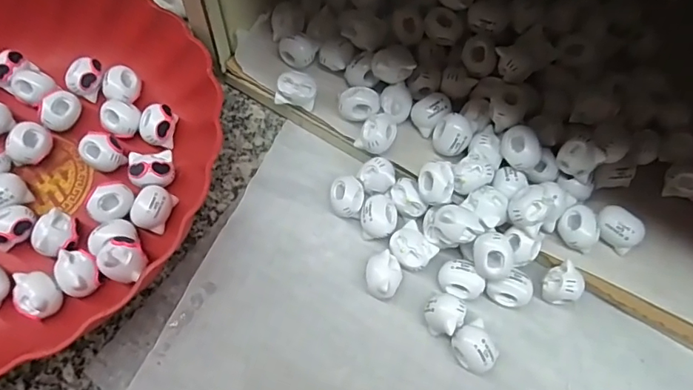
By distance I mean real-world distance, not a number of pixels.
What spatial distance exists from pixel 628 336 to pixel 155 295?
0.898 feet

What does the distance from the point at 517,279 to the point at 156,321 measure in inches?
8.03

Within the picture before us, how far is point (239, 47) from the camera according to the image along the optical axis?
0.322 m

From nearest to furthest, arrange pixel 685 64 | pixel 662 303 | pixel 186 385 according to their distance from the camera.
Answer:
pixel 186 385 → pixel 662 303 → pixel 685 64

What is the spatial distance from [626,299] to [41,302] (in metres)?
0.320

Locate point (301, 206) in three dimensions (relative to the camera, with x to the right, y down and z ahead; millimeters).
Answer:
(-28, 7, 308)

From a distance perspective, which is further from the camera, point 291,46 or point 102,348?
point 291,46

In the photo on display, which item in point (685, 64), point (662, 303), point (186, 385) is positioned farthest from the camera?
point (685, 64)

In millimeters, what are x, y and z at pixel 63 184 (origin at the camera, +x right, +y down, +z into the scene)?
(-178, -6, 310)

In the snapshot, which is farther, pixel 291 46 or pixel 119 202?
pixel 291 46

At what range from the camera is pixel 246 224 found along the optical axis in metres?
0.300

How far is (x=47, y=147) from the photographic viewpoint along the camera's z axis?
311 millimetres

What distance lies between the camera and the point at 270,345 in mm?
270

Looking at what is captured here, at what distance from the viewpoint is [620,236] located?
0.279 m

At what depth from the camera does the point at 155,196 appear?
28.6 cm

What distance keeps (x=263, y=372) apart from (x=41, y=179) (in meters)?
0.186

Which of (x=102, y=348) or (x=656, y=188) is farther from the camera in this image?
(x=656, y=188)

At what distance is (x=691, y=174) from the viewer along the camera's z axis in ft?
0.974

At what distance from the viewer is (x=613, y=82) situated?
12.89 inches

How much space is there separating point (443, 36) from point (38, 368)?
0.304 metres

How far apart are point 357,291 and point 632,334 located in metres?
0.161

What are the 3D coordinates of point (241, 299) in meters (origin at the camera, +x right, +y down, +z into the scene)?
(-0.059, 0.059, 0.279)

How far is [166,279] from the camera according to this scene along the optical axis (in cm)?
29.0
